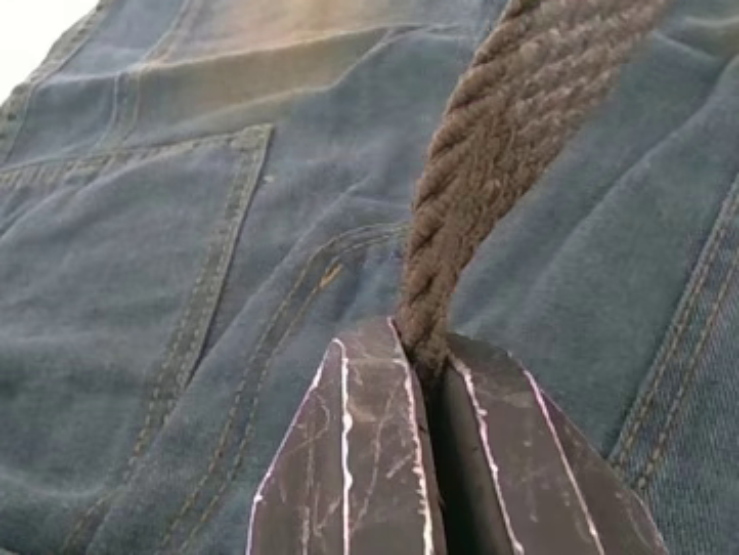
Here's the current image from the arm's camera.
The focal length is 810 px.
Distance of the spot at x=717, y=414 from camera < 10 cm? nope
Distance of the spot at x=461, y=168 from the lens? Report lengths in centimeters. It's roughly 8.5 cm from the lens.
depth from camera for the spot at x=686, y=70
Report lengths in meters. Somewhere near 0.254 m.
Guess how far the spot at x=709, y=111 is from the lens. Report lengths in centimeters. Estimated at 24.0 cm.
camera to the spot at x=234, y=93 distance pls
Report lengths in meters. I'd say 0.345 m.
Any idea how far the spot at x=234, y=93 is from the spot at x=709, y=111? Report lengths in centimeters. About 19.4 cm, straight-line.
